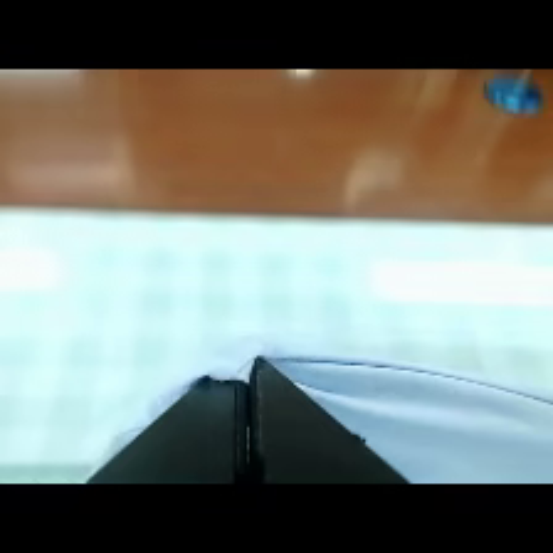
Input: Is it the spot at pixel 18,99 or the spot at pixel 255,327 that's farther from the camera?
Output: That's the spot at pixel 18,99.
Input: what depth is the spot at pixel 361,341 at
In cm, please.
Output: Approximately 72.3 centimetres.
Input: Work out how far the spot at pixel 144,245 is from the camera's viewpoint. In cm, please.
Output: Its depth is about 78.2 centimetres.
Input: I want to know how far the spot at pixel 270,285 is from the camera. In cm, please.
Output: Maybe 76.3 centimetres.
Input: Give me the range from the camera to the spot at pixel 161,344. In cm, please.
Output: 70.0 centimetres.
